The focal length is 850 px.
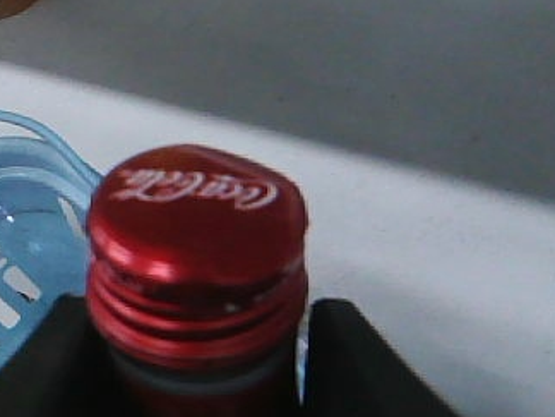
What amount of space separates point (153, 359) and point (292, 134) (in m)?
0.441

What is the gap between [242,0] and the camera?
2.109ft

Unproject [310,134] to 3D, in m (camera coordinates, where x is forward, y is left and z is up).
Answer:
(0.526, -0.021, 0.046)

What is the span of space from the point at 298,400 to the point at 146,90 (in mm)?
523

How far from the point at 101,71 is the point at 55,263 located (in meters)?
0.261

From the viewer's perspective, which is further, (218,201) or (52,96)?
(52,96)

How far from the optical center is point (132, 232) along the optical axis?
3.69 inches

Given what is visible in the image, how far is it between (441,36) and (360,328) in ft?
1.565

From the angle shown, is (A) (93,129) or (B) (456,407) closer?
(B) (456,407)

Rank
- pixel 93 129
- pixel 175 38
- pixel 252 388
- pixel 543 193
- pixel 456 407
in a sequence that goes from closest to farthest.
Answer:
pixel 252 388 < pixel 456 407 < pixel 543 193 < pixel 93 129 < pixel 175 38

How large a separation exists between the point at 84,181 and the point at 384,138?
226 mm

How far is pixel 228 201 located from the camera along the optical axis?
3.91 inches

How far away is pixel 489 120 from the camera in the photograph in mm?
499

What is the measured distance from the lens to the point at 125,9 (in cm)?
66.7

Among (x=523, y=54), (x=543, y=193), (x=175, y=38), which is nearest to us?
(x=543, y=193)

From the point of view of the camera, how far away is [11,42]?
26.22 inches

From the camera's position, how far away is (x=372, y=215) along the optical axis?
47.3 centimetres

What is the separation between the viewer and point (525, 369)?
0.395 meters

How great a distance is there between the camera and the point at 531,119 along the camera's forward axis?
49.2 centimetres

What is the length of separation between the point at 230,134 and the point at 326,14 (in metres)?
0.128

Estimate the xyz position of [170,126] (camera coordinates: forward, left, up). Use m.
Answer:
(0.564, 0.072, 0.056)

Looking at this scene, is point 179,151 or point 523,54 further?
point 523,54

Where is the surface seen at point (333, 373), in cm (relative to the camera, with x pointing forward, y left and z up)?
(10.2, -0.6, -1.9)
